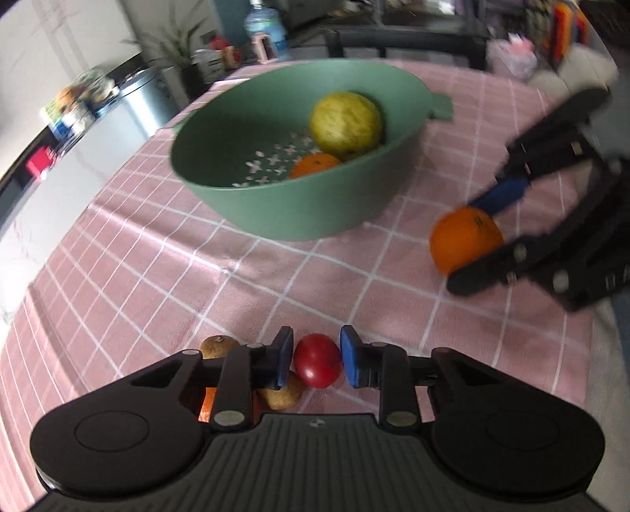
What is the distance between the camera and the small glossy red tomato-like fruit at [317, 360], in inches? Roughly is fine. Leave out the unit.
5
What is the distance between the camera and the point at [309, 36], in inches? Roughly is fine. Leave out the unit.
80
What is the distance between the camera and the point at [401, 169], in inches? Roughly is fine. Leave out the unit.
6
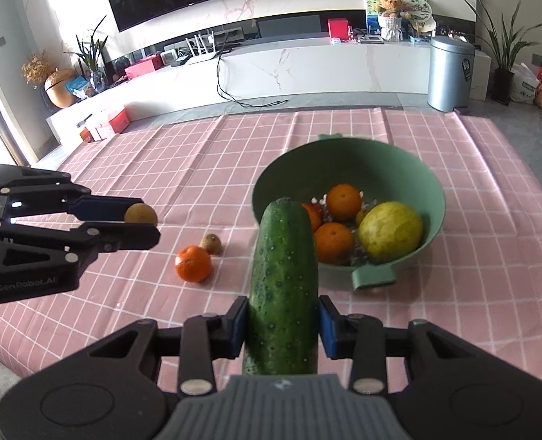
What is the distance between the camera and the metal bin at [450, 73], in inches? Roughly is fine. Leave out the unit.
45
What is the distance between the camera and the long green cucumber at [283, 282], in inches? Roughly is fine. Leave out the unit.
5
What is the distance between the camera and the low white cabinet at [327, 71], in inches? Roughly is fine. Leave out the unit.
60
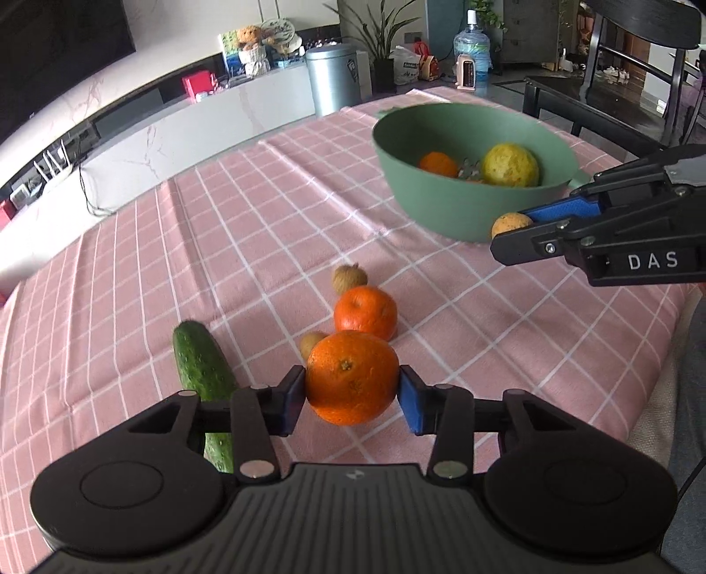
What is the distance between the camera and the dark cucumber at [204, 375], in inches? Roughly is fine. Leave out the unit.
7
What is the distance between the camera and the point at [104, 275], in inches? Roughly is fine. Leave out the unit.
13
What is the distance between the camera and the point at [445, 247], in inches? Roughly is fine. Leave out the unit.
11
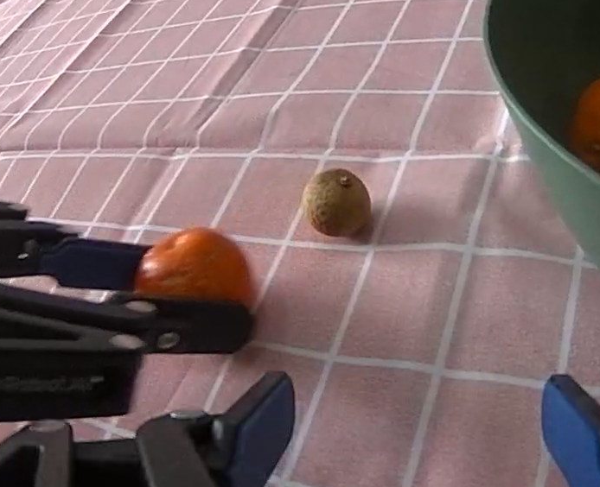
What is the distance between the camera and the point at [234, 230], in inches? Roughly is fine. Leave out the unit.
11
What is the distance between the camera and the point at [41, 142], in inches? Roughly is fine. Leave out the unit.
16
What is the distance between the camera and the point at [277, 246], in inches? Roughly is fine. Leave out the unit.
10
